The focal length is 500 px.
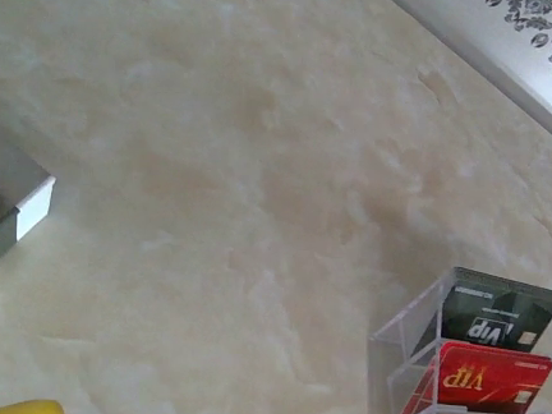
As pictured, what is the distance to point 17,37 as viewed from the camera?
0.28 m

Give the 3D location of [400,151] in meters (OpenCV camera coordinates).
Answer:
(0.094, -0.041, 0.375)

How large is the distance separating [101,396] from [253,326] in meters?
0.08

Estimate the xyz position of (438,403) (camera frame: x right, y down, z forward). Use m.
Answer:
(0.088, 0.106, 0.259)

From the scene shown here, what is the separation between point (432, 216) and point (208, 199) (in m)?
0.17

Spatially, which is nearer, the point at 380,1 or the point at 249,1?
the point at 249,1

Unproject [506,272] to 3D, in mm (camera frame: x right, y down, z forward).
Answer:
(180, 51, 377)

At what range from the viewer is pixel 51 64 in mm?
280

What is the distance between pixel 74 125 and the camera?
0.27 m

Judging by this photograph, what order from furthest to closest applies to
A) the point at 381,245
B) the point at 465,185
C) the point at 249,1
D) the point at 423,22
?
the point at 423,22 → the point at 465,185 → the point at 249,1 → the point at 381,245

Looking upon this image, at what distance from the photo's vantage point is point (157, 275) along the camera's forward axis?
0.26 m

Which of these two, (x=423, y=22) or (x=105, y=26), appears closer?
(x=105, y=26)

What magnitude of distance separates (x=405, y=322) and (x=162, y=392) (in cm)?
13.4

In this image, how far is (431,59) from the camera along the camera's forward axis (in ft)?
1.44

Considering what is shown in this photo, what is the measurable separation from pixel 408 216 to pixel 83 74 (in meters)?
0.22

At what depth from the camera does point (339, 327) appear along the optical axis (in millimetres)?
292

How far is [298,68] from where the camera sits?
0.36 metres

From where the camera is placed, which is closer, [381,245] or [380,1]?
[381,245]

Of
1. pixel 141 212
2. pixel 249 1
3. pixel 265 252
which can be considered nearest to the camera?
pixel 141 212

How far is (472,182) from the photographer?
40.0cm

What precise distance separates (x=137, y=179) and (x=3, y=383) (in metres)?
0.12

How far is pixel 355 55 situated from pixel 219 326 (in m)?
0.24

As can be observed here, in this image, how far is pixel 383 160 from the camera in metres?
0.36
